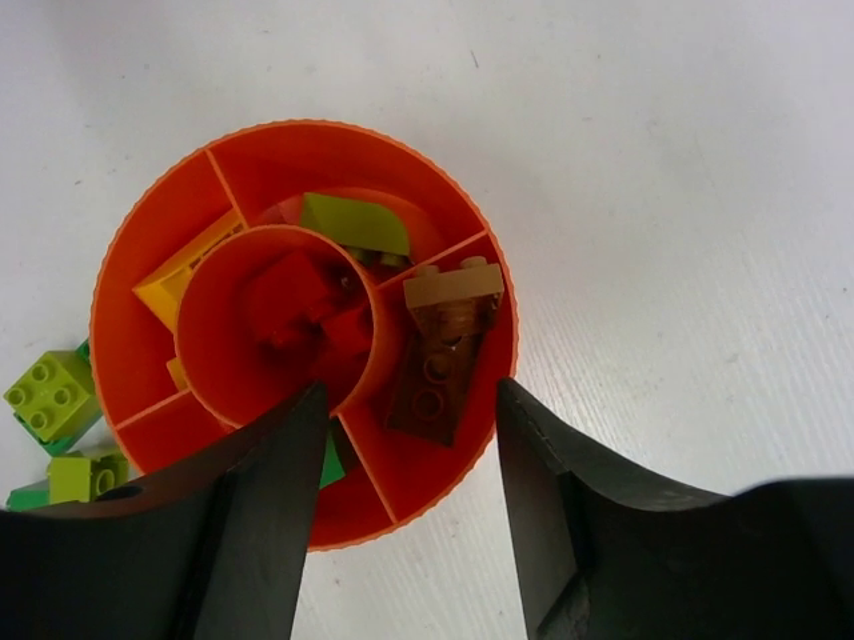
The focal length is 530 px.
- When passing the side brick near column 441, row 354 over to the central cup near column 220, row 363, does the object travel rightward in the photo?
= no
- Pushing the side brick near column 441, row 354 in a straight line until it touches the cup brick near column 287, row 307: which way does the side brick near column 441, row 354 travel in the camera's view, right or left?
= left
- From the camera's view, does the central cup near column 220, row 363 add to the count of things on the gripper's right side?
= no
